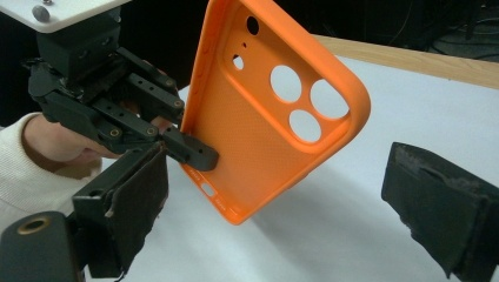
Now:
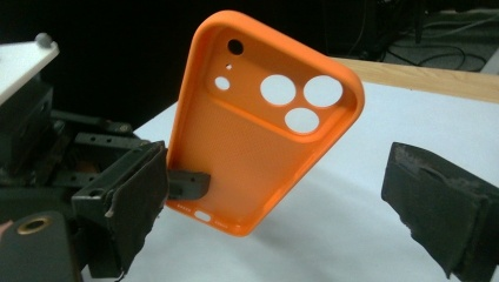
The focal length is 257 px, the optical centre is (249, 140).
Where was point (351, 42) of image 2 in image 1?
[391, 34]
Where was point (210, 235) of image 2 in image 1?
hidden
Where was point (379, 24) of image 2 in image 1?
[426, 15]
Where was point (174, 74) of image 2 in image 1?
hidden
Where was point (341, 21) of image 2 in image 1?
[384, 10]
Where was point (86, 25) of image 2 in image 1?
out of view
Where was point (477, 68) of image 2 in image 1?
out of view
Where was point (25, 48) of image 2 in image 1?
out of view
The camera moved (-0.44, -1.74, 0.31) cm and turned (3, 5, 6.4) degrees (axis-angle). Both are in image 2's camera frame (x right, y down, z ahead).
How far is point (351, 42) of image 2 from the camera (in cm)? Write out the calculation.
Same point in image 1: (391, 34)
Lens distortion: small
Without the rotation = (391, 34) rotated by (-3, -5, -6.4) degrees = (350, 40)
Parallax in y = 40 - 42 = -2 px, too small to triangulate
Estimated depth: about 154.1 cm
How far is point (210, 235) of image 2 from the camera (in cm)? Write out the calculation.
Same point in image 1: hidden, so can't triangulate
Estimated depth: about 28.8 cm
